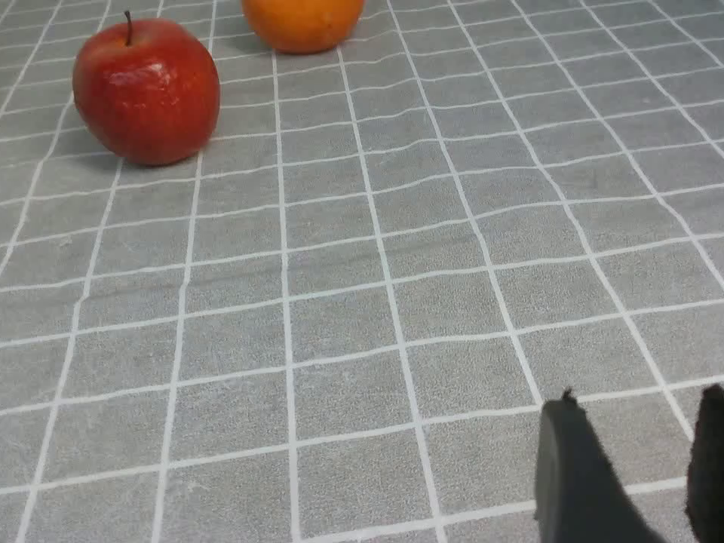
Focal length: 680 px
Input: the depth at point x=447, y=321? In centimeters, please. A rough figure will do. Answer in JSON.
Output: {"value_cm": 30}
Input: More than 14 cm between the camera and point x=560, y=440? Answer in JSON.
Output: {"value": false}
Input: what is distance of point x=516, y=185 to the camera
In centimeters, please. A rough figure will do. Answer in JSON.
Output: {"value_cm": 37}
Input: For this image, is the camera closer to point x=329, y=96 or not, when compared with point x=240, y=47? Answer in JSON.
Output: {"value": true}
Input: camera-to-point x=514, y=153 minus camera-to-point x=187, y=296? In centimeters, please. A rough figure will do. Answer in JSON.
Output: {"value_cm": 6}
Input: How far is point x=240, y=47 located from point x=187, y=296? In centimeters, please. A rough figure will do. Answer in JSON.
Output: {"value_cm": 29}
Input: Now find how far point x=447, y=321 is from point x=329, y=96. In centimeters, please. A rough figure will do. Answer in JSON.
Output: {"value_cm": 23}
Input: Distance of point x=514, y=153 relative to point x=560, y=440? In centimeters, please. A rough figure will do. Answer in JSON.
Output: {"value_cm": 32}
